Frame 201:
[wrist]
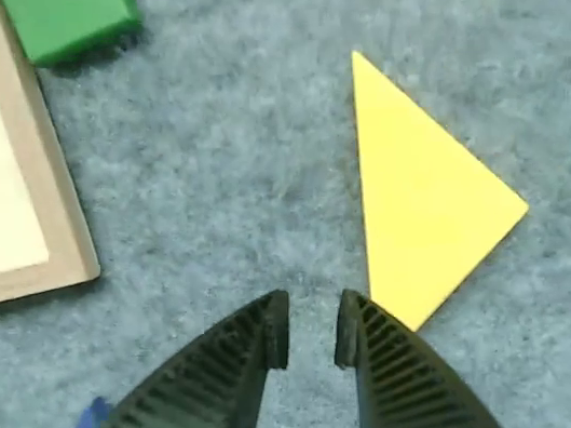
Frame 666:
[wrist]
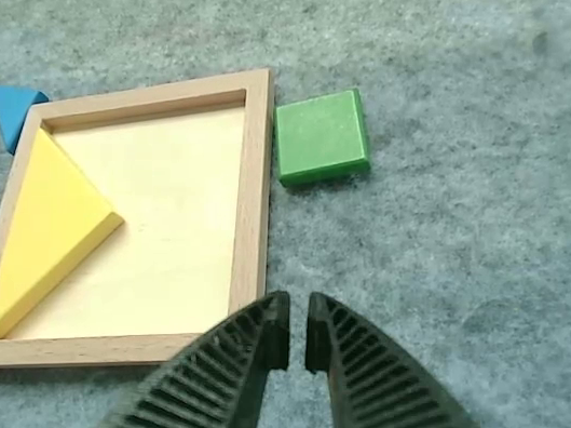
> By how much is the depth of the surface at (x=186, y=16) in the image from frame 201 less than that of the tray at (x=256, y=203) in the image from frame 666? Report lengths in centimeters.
3.4 cm
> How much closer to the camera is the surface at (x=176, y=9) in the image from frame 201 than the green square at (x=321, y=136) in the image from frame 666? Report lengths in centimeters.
3.7 cm
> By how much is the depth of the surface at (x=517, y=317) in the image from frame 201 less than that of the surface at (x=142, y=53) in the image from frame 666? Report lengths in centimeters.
9.7 cm
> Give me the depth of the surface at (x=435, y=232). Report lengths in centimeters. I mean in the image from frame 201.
14.4 cm
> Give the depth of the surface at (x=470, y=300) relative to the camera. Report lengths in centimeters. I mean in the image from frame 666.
15.4 cm
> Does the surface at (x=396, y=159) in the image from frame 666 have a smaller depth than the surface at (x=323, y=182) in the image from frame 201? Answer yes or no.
No
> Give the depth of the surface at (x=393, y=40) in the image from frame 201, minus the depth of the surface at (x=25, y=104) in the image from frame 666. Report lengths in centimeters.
-10.2 cm
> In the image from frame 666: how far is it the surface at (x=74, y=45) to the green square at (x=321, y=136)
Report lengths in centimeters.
15.9 cm
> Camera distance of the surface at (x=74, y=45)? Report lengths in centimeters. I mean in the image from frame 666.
26.6 cm
